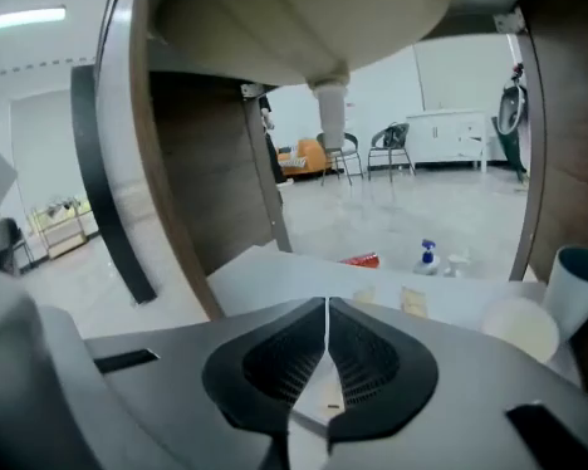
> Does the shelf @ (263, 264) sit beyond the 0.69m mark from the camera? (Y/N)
N
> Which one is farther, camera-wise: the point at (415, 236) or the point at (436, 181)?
The point at (436, 181)
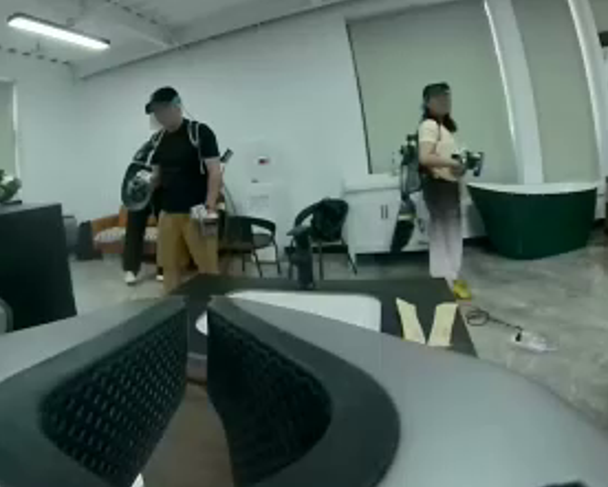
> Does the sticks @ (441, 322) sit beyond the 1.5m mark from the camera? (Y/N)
N
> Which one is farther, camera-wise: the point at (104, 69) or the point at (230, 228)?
The point at (104, 69)
